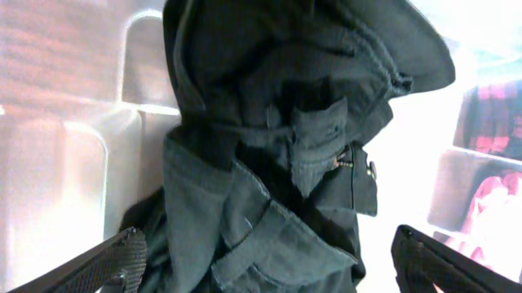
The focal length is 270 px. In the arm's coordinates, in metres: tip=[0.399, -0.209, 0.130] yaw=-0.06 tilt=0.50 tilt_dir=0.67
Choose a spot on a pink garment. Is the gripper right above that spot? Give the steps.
Pink garment: pixel (488, 243)
Going straight down, the gripper lands at: (200, 167)
Offset right in the picture ≈ 0.371 m
Offset up in the picture ≈ -0.126 m
Picture right, in the arm's axes = (cos(yaw), sin(yaw)) = (cos(-0.06), sin(-0.06)) = (0.998, -0.060)
Picture up, in the arm's axes = (-sin(yaw), cos(yaw)) = (0.060, 0.998)
Move = offset right × picture right + offset up × picture up = 0.371 × (0.998, -0.060) + (-0.126) × (0.060, 0.998) = (0.363, -0.148) m
New position = tip + move = (0.399, -0.209) + (0.363, -0.148) = (0.762, -0.357) m
Distance to move = √(0.363² + (-0.148)²) = 0.392 m
Lined up (within 0.02 m)? 0.392 ≥ 0.02, so no
